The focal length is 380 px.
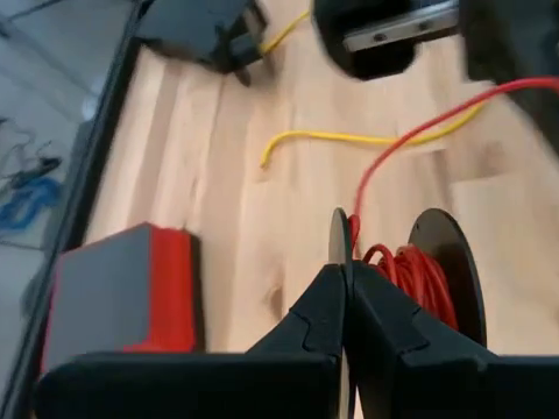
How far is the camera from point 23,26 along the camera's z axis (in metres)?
2.739

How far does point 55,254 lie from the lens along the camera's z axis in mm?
387

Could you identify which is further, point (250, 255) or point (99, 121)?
point (99, 121)

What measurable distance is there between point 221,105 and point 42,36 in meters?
2.785

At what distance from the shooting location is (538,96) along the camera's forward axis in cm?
12.3

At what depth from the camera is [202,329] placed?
29.9 centimetres

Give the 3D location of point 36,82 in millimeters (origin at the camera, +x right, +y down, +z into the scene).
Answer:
(-1409, -743, 2318)

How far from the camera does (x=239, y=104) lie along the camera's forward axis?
0.400 meters

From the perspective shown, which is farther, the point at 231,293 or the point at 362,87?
the point at 362,87

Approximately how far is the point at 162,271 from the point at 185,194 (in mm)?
105

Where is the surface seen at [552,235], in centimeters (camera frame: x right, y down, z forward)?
(17.6, 1.7, 22.7)

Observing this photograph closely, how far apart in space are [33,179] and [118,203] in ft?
5.816

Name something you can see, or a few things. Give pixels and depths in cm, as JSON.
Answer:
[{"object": "small black spool", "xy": [443, 260], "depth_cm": 11.3}]

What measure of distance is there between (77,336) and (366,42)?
27.3cm

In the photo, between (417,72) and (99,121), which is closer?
(417,72)

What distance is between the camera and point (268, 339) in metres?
0.063

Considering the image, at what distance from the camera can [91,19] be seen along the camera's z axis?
7.825ft

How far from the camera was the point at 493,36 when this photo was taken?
141 mm
